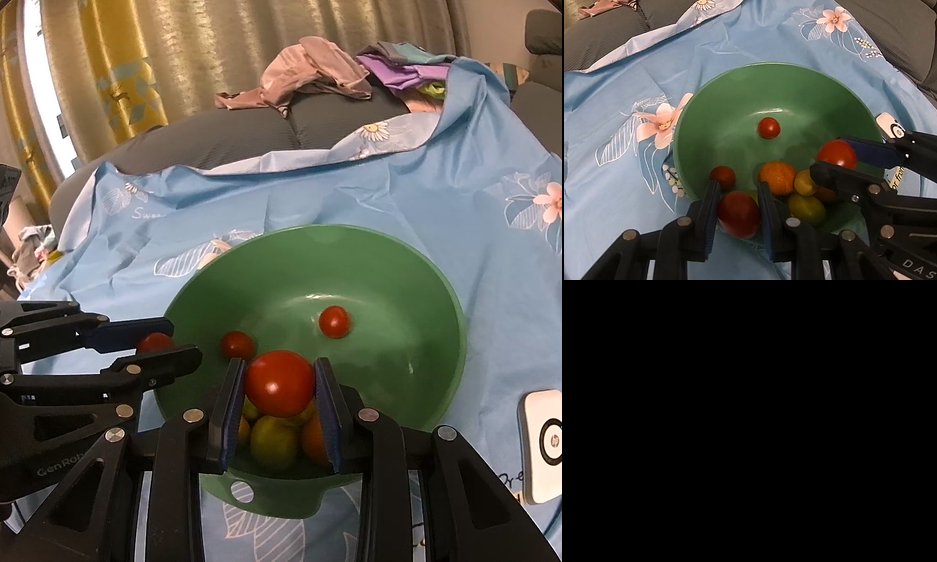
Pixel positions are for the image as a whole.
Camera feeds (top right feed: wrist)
### Tell me if the small red tomato near (769, 128) would slide into a 20 mm opening without touching the sides.
no

### Between the greenish-yellow fruit near (807, 209) and the small red tomato near (769, 128), which is nearer the lens?
greenish-yellow fruit

### I'd like to know the distance between the green bowl near (711, 113) and the small red tomato near (769, 128). Give it in mm.
75

